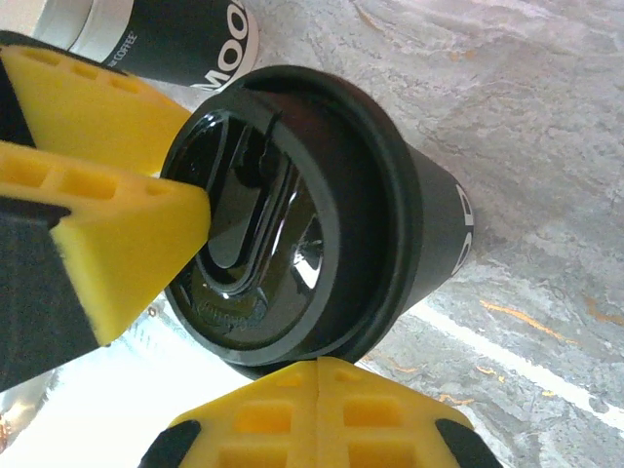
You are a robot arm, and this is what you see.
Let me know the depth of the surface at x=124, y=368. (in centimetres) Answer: 37.9 cm
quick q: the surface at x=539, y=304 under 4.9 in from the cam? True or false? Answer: false
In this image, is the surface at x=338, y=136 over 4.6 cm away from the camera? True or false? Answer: true
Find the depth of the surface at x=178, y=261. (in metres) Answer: 0.097 m
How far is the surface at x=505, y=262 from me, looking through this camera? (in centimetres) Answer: 17.4 cm
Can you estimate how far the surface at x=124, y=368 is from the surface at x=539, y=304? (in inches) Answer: 14.7 in
